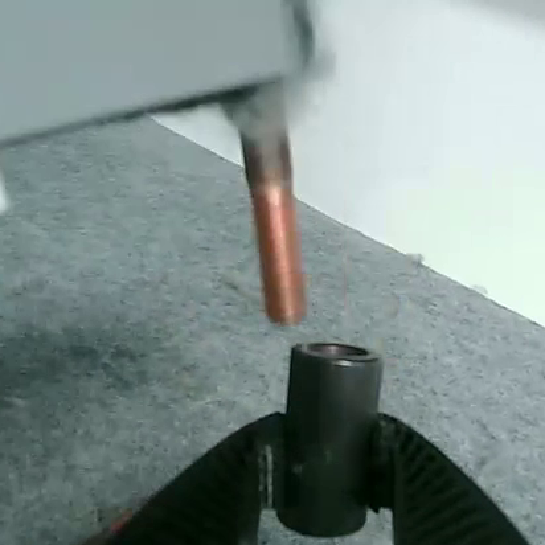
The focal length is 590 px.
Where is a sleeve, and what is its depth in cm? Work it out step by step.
Pixel: (330, 437)
Endpoints: (310, 536), (332, 343)
Size in the image = √((332 − 310)² + (536 − 343)²) = 194 px
True size ≈ 3.9 cm
Depth = focal length × true size ÷ size in the image = 590 × 3.9 ÷ 194 = 11.9 cm
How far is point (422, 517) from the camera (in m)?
0.098
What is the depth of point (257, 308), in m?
0.390
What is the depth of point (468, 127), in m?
0.454
